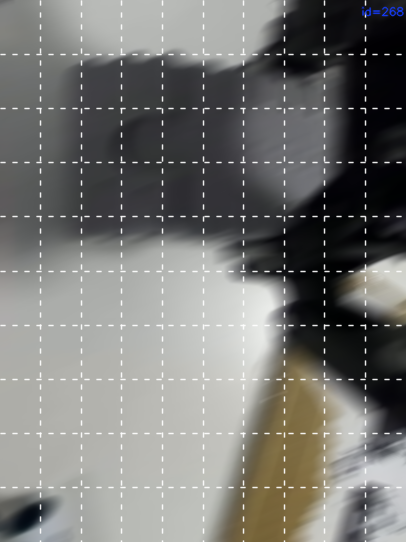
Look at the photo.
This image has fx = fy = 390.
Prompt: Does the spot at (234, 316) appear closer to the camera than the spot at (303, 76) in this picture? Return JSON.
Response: {"value": false}

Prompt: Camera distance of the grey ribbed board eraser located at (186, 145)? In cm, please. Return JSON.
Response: {"value_cm": 12.2}

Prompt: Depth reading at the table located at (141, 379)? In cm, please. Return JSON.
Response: {"value_cm": 18.6}

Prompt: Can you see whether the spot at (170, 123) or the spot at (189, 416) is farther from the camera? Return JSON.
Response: {"value": "spot at (189, 416)"}

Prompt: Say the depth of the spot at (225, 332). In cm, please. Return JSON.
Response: {"value_cm": 20.6}

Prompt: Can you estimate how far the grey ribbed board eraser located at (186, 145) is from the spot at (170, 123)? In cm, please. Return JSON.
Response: {"value_cm": 0.9}

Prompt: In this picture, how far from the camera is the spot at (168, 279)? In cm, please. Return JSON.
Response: {"value_cm": 19.1}

